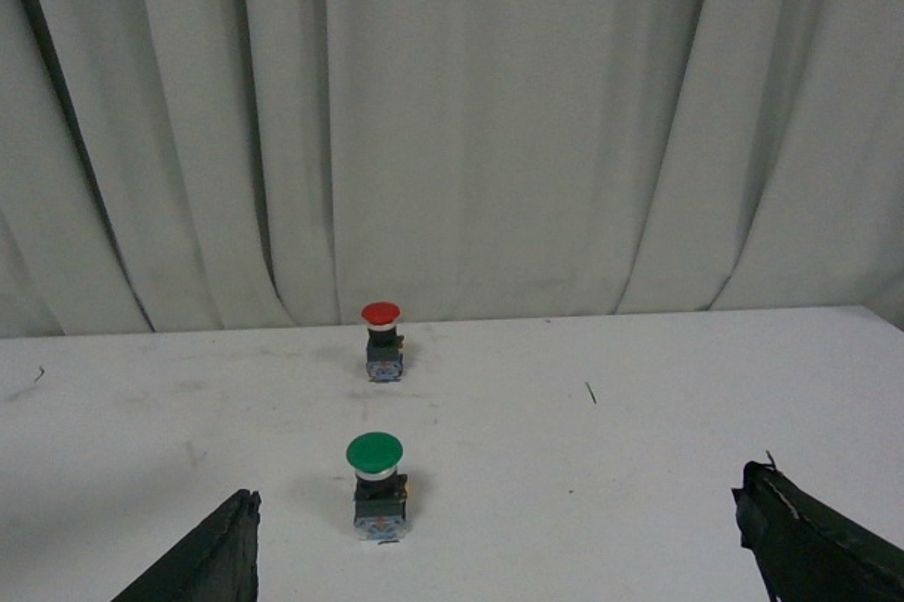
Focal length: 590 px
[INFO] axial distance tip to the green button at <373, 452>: 240 millimeters
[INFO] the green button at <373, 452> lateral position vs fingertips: Left by 46 millimeters
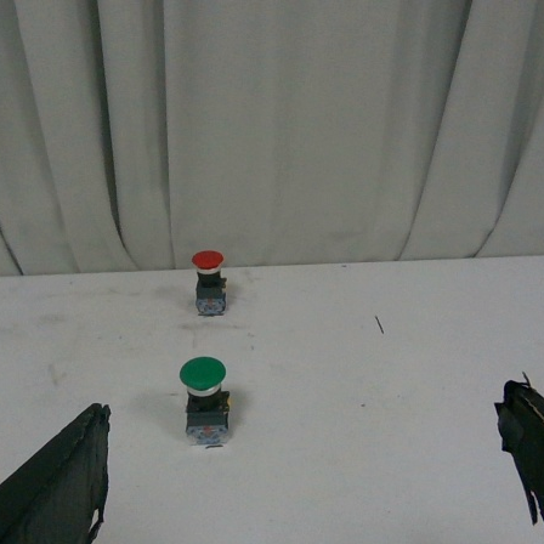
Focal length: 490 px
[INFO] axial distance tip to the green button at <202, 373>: 240 millimeters
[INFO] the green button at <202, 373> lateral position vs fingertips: Left by 46 millimeters
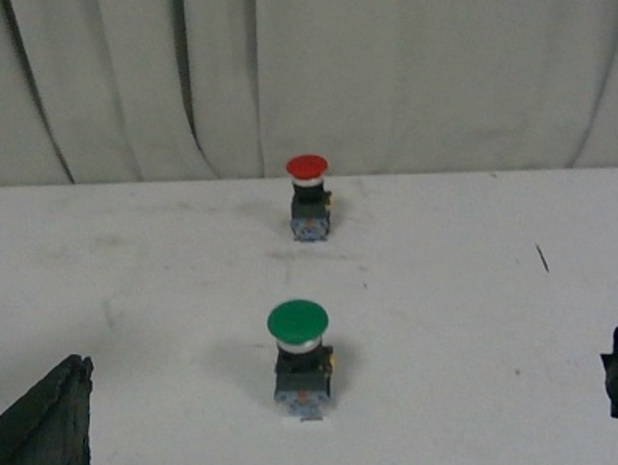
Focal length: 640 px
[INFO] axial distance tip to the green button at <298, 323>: 237 millimeters
